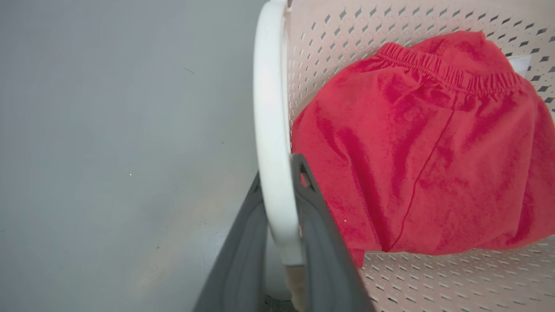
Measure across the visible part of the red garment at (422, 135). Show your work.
Real span ≈ 16.1 cm
Edge pixels: (412, 46), (437, 254)
Apparent span = √((437 − 412)² + (254 − 46)²) = 209 px
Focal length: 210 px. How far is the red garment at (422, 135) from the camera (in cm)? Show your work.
Distance = focal length × real span / apparent span = 210 × 16.1 / 209 = 16.2 cm
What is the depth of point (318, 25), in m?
0.139
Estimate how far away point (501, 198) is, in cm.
13.9
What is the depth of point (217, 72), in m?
0.380
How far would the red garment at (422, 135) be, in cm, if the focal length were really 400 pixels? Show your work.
Distance = focal length × real span / apparent span = 400 × 16.1 / 209 = 30.8 cm
